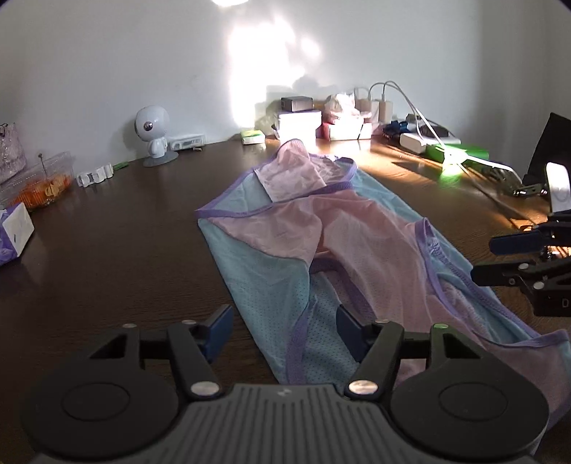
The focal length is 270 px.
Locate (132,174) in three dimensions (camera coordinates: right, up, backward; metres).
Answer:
(-0.320, 0.124, -0.496)

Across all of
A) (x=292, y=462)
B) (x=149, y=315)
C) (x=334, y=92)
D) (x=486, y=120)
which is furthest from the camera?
(x=486, y=120)

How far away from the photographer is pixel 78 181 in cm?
48.9

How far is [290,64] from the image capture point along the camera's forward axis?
0.552 m

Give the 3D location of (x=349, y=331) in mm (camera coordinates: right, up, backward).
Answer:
(28, -43, -110)

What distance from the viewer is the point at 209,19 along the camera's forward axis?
455 mm

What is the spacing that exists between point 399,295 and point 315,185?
0.634ft

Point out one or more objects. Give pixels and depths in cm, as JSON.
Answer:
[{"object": "dark table", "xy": [105, 233], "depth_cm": 31.2}, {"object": "boxes", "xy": [299, 123], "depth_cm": 55.7}, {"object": "garment", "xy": [322, 230], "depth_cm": 26.0}]

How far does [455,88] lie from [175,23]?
781 millimetres

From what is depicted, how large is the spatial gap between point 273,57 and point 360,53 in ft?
0.710

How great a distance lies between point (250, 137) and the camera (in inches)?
22.22

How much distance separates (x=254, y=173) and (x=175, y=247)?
0.616 ft

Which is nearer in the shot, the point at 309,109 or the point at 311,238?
the point at 311,238

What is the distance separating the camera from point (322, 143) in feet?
1.795

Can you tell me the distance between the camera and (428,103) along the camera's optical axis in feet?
2.102

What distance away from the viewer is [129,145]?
0.580m

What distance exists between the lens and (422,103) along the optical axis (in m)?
0.642

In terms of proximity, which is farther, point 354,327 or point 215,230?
point 215,230
